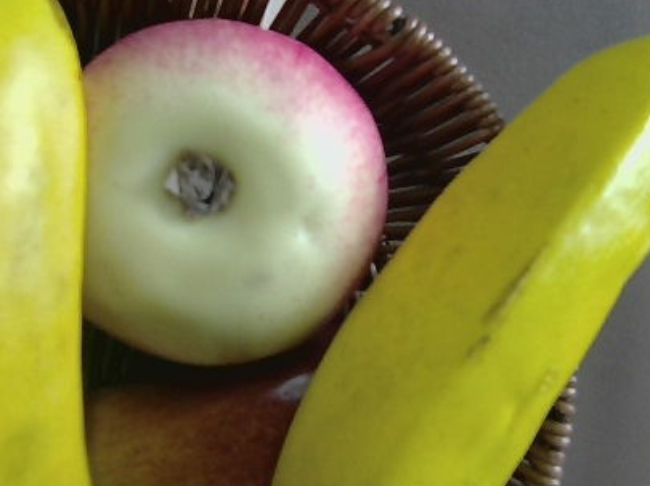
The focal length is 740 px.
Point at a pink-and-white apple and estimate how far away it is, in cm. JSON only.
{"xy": [238, 207], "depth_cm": 14.4}
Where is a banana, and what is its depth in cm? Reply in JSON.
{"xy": [437, 384], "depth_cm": 10.8}
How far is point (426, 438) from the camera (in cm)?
10.7
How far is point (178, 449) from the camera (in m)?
0.148
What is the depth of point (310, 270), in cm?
14.8
